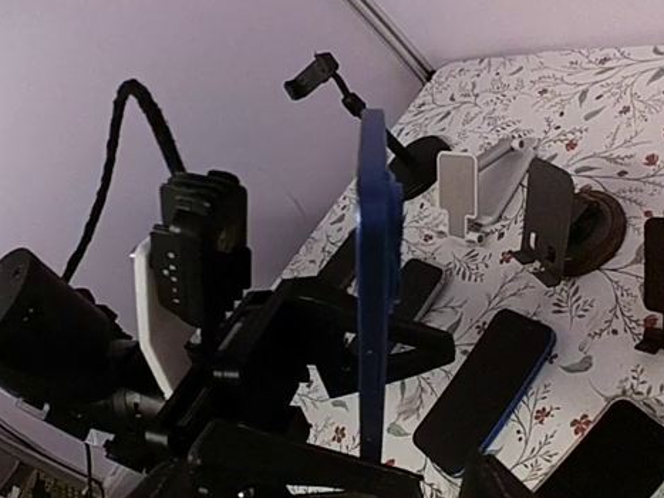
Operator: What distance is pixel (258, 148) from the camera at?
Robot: roughly 80.2 centimetres
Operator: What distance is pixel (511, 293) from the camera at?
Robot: roughly 43.4 centimetres
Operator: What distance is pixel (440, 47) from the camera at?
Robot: roughly 81.2 centimetres
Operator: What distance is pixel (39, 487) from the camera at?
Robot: roughly 73.3 centimetres
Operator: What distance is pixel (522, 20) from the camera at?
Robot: roughly 60.7 centimetres
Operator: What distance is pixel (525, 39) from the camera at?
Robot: roughly 63.7 centimetres
